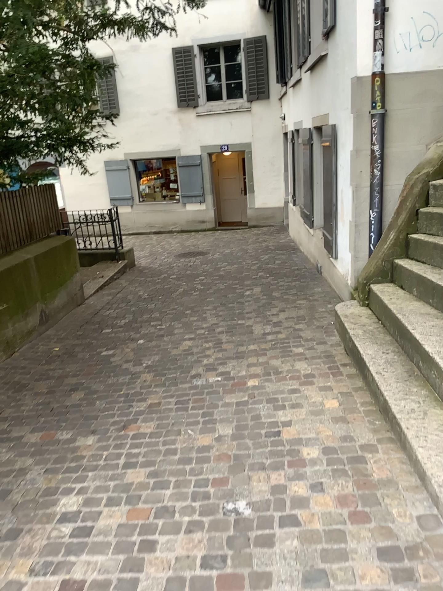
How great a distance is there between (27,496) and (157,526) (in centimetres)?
79

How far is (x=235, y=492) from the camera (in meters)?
2.33

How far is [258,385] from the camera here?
345cm

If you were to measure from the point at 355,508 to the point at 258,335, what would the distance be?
2.47 meters

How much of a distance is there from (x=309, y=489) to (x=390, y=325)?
1.73 m

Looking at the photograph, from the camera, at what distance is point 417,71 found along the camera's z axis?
13.7 ft

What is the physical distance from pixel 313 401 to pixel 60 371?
2193 mm

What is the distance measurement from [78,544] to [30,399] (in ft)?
5.85

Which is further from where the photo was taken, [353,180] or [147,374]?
[353,180]

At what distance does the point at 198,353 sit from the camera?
13.9 feet

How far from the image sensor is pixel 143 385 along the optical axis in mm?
3674

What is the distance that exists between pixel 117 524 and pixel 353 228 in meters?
3.37

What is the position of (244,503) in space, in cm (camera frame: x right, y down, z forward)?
(11, 98, 224)

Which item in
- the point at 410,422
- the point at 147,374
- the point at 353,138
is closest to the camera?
the point at 410,422

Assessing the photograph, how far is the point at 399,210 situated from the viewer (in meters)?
4.16

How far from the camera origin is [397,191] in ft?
14.5

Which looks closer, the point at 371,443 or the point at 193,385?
the point at 371,443

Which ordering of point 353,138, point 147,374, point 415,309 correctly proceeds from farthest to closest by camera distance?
point 353,138 > point 147,374 > point 415,309

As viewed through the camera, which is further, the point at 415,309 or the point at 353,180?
the point at 353,180

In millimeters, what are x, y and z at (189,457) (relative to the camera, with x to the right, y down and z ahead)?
(-170, 914, 2668)

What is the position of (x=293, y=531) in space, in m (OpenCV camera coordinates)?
(0.30, 1.00, 2.04)

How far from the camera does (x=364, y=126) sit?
4.30m

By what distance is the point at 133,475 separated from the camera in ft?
8.41
